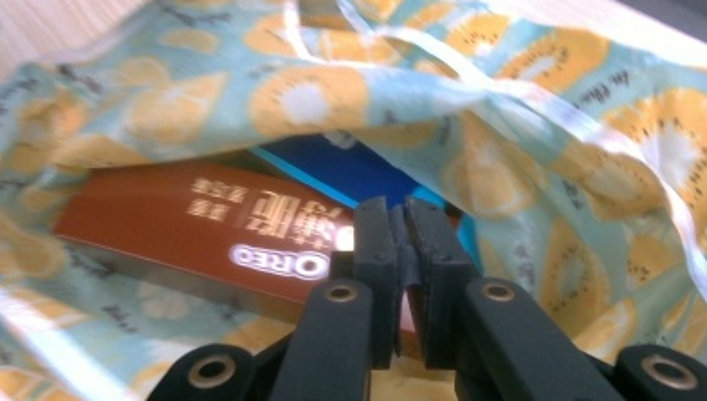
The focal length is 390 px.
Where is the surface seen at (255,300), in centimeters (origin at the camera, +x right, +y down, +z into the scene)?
(-4.4, 4.5, 17.5)

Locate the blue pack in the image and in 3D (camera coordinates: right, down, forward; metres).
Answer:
(356, 167), at (0.001, -0.016, 0.187)

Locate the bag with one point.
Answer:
(556, 149)

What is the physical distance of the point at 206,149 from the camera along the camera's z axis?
0.171 metres

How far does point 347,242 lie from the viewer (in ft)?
0.556

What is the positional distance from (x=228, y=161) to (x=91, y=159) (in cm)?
6.2

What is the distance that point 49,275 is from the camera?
19.8 centimetres

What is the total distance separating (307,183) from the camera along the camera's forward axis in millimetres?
185

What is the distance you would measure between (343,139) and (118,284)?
0.137 m

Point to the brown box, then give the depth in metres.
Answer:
(201, 223), 0.178 metres

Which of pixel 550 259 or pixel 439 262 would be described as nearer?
pixel 439 262

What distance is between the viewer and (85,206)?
0.185 m

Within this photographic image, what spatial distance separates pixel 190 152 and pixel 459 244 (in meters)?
0.136

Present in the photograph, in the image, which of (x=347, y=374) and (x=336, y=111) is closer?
(x=347, y=374)

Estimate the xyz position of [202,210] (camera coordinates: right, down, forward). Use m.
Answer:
(-0.069, 0.005, 0.181)

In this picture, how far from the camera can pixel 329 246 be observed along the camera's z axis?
169mm

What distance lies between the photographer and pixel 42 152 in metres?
0.196

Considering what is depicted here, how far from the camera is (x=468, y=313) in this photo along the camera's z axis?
0.212ft

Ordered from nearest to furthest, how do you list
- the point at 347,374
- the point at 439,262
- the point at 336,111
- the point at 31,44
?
the point at 347,374
the point at 439,262
the point at 336,111
the point at 31,44
